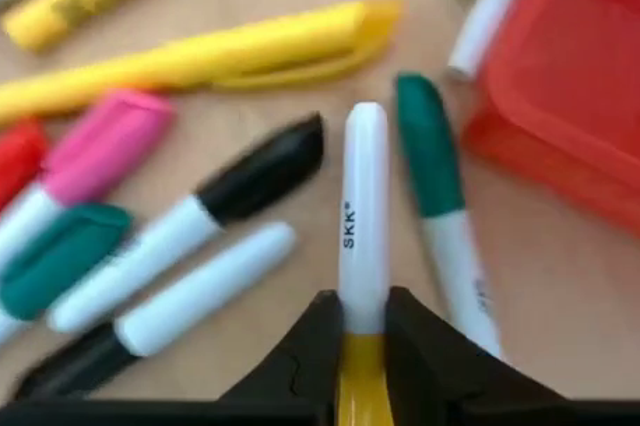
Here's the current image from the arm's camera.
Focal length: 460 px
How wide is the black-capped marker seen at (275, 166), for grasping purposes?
1.2 centimeters
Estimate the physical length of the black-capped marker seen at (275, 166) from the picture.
8.8 centimeters
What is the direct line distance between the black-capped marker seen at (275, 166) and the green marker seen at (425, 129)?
4.0 centimeters
